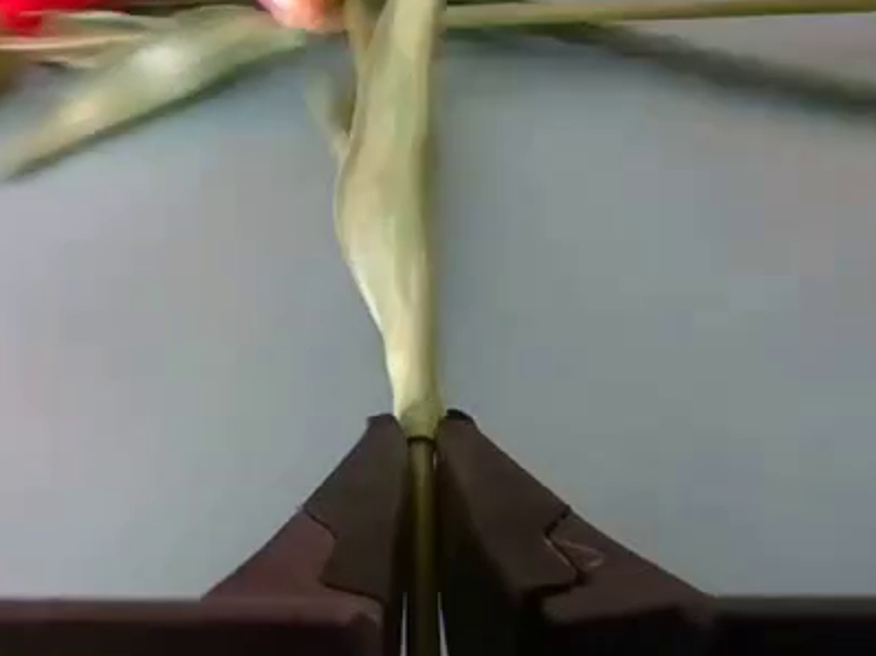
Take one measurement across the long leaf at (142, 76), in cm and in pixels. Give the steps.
Actual size ≈ 1.9 cm
Endpoints: (128, 48), (158, 110)
Size in pixels = √((158 − 128)² + (110 − 48)²) = 69 px
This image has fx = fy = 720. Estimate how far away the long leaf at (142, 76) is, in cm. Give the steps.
Distance from the camera = focal length × actual size / size in pixels = 720 × 1.9 / 69 = 19.8 cm
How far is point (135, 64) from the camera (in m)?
0.201
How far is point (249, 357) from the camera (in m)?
0.150
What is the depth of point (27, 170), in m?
0.209
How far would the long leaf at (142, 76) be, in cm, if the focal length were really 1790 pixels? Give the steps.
Distance from the camera = focal length × actual size / size in pixels = 1790 × 1.9 / 69 = 49.3 cm
